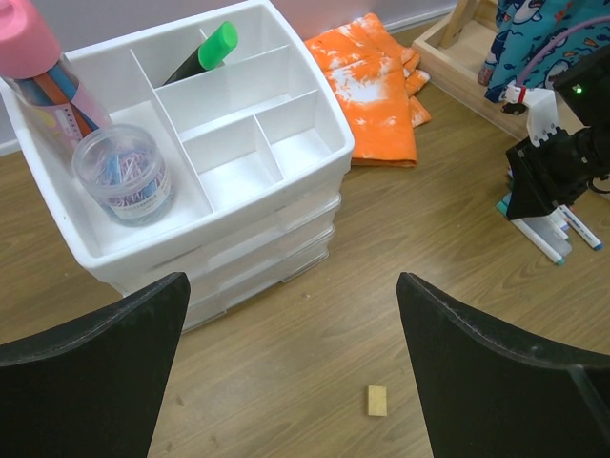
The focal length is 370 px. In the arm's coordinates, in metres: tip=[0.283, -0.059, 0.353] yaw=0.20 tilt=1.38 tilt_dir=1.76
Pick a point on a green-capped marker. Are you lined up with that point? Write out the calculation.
Green-capped marker: pixel (205, 52)
Where the gripper would land if it went straight down: (284, 385)
Offset right in the picture ≈ -0.072 m
Offset up in the picture ≈ 0.216 m
Picture right, in the arm's axes = (cos(yaw), sin(yaw)) = (cos(0.20), sin(0.20)) = (0.980, 0.199)
Picture up, in the arm's axes = (-sin(yaw), cos(yaw)) = (-0.199, 0.980)
Move = offset right × picture right + offset up × picture up = -0.072 × (0.980, 0.199) + 0.216 × (-0.199, 0.980) = (-0.114, 0.197) m
Target = tip + move = (0.283, -0.059) + (-0.114, 0.197) = (0.169, 0.138) m
Length of the move = √((-0.114)² + 0.197²) = 0.228 m
Lined up (within 0.02 m)? 0.228 ≥ 0.02, so no
